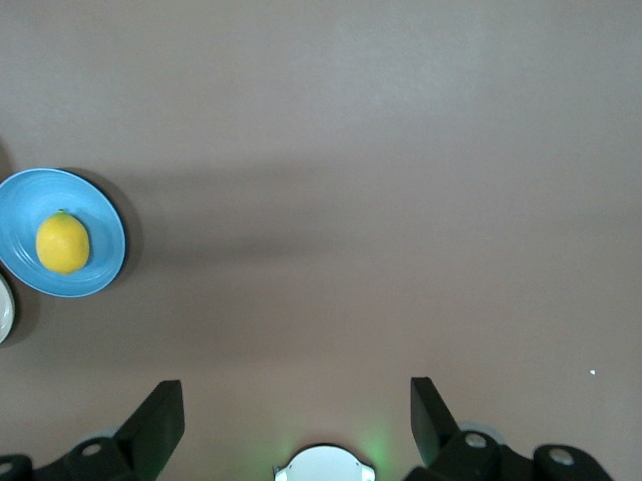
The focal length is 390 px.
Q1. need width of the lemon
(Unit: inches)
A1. 3 inches

